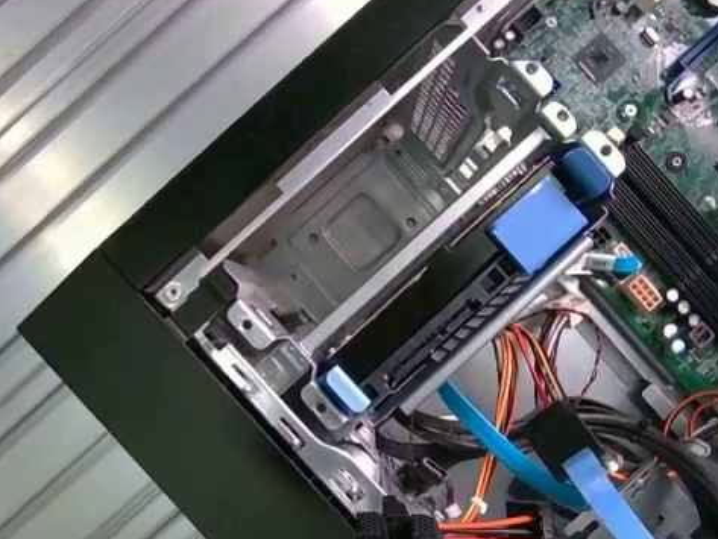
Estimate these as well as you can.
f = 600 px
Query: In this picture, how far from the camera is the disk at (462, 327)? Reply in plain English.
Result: In camera coordinates, the disk at (462, 327) has a depth of 20.0 cm.
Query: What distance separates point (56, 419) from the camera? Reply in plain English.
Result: Seen from the camera, point (56, 419) lies at a depth of 34.9 cm.
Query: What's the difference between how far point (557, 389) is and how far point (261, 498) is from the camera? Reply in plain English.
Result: The depth gap between point (261, 498) and the farther point (557, 389) is 10.1 cm.
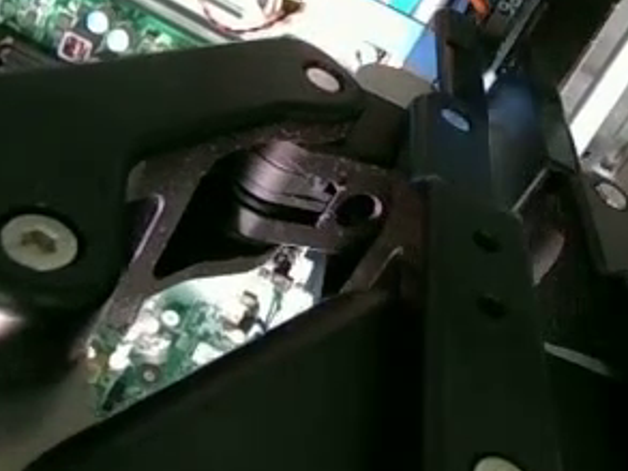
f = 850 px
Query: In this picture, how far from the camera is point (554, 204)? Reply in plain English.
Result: In camera coordinates, point (554, 204) has a depth of 12.3 cm.
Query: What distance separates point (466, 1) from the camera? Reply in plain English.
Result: Seen from the camera, point (466, 1) lies at a depth of 15.7 cm.
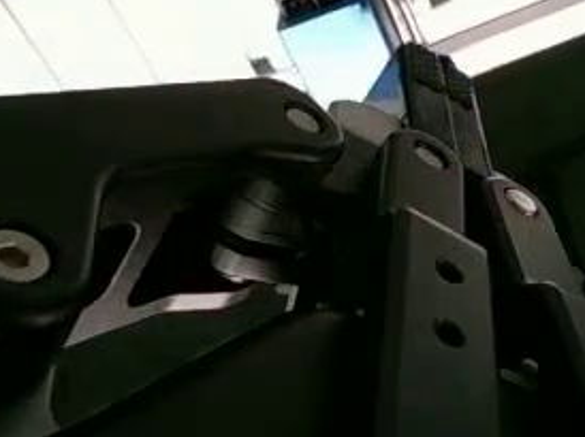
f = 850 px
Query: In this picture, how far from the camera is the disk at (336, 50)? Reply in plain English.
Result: In camera coordinates, the disk at (336, 50) has a depth of 17.8 cm.
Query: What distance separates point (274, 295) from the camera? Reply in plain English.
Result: Seen from the camera, point (274, 295) lies at a depth of 11.3 cm.
